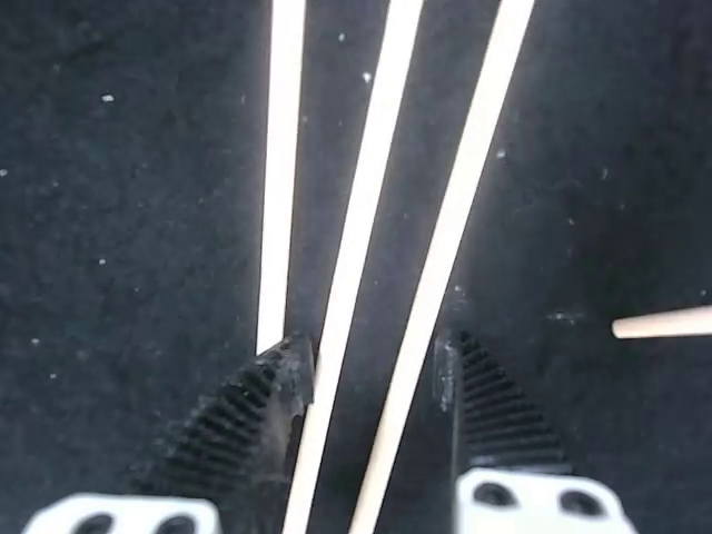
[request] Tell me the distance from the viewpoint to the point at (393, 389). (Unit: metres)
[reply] Approximately 0.132 m.
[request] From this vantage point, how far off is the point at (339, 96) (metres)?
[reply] Approximately 0.106 m.
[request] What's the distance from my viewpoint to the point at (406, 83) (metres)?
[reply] Approximately 0.106 m.
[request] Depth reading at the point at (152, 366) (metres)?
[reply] Approximately 0.125 m.
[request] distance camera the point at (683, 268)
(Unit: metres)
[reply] Approximately 0.125 m.
